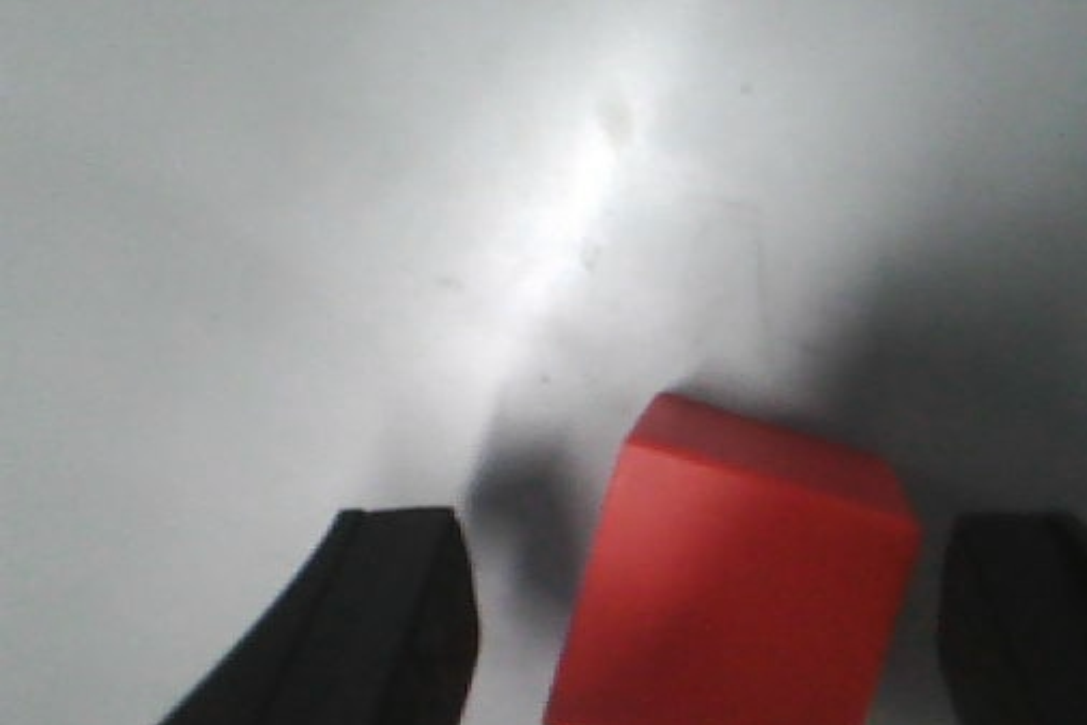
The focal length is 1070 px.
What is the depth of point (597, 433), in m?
0.167
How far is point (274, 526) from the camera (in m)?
0.176
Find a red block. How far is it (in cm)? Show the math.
Pixel: (758, 545)
Opposite edges: (592, 556), (886, 646)
Apparent span = sqrt((886 - 592)^2 + (646 - 556)^2) = 307 px
Real span: about 3.5 cm
Depth = focal length * real span / apparent span = 1070 * 3.5 / 307 = 12.2 cm
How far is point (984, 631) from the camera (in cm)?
10.2
